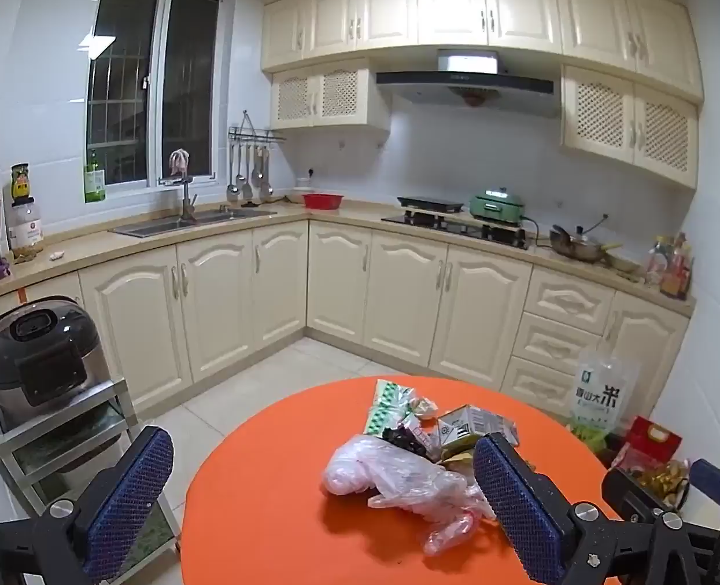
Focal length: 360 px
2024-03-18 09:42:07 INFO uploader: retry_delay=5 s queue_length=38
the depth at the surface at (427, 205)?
1.90m
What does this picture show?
It shows a kitchen with cream cabinets and a round orange table holding plastic bags and packaging, with two dark gripper fingers in the foreground.
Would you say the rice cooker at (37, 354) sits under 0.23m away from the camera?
no
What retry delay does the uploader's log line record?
The log line records a retry delay of 5 s.
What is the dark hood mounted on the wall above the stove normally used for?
It is used to draw away smoke, steam and smells from cooking.
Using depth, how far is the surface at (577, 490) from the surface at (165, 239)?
1.55m
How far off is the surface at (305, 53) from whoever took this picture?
1.97m
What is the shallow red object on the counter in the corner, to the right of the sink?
A red plastic basin
